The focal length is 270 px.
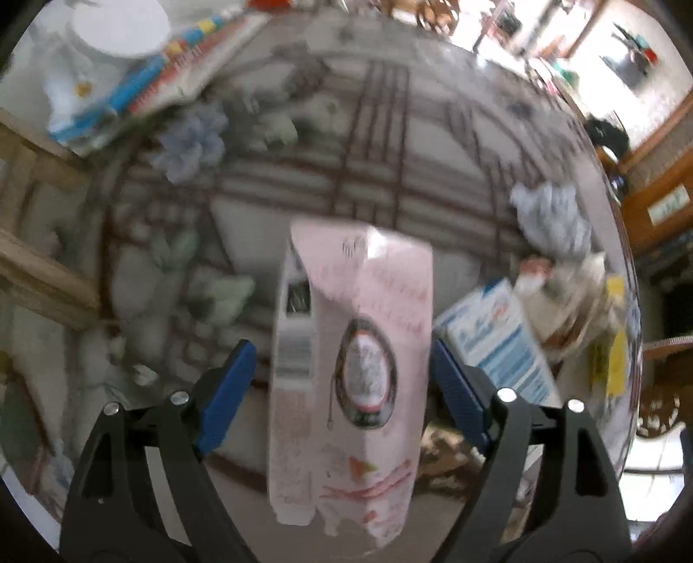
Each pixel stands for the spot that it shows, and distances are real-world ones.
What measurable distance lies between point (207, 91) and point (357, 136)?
16.5 centimetres

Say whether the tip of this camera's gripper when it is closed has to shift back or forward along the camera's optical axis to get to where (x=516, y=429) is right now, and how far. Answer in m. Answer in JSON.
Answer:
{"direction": "back", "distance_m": 0.077}

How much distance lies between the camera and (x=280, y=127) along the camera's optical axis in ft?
0.61

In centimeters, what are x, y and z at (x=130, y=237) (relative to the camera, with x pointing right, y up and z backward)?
(-14.9, 2.5, -14.1)

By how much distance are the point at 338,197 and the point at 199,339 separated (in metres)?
0.12

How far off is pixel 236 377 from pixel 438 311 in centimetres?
11.9

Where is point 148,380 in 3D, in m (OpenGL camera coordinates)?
(-0.115, -0.063, -0.117)

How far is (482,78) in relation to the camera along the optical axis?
0.923 ft

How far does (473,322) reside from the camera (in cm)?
11.6

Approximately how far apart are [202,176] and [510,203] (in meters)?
0.25

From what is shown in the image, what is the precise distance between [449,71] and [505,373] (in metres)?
0.37

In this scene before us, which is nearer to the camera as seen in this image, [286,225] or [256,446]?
[256,446]

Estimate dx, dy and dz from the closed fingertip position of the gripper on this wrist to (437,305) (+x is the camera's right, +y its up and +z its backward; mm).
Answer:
(57, 15, -26)

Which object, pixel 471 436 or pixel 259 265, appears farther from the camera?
pixel 259 265

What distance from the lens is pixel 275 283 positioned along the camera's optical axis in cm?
14.7

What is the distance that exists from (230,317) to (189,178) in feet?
0.35

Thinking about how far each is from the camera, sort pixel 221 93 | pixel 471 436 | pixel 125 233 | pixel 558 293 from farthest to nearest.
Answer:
pixel 221 93, pixel 125 233, pixel 558 293, pixel 471 436

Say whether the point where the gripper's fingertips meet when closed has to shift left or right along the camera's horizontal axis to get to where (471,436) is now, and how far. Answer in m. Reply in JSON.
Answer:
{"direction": "right", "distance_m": 0.041}

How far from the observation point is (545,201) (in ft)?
0.51

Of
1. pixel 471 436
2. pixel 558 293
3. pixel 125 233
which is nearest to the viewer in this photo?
pixel 471 436

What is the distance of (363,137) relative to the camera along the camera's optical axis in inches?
7.58

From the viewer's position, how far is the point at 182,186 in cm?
15.9

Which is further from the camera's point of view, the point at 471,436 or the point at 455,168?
the point at 455,168

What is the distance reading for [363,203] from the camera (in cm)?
17.1

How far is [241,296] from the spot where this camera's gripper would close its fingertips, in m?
0.06

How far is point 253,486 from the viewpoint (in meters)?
0.11

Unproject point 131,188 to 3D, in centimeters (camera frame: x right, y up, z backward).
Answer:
(-16.6, 6.6, -15.2)
